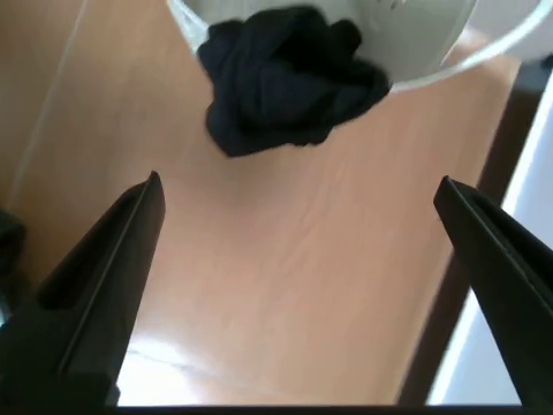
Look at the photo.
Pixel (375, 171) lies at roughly 0.725 m from the camera.
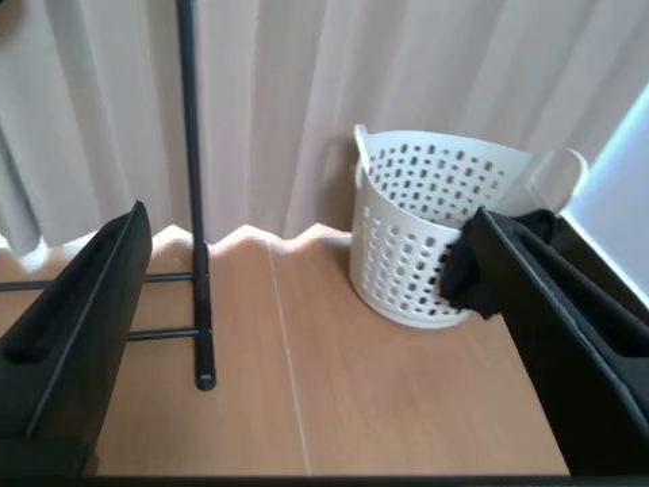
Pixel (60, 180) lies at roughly 0.900 m from the camera.
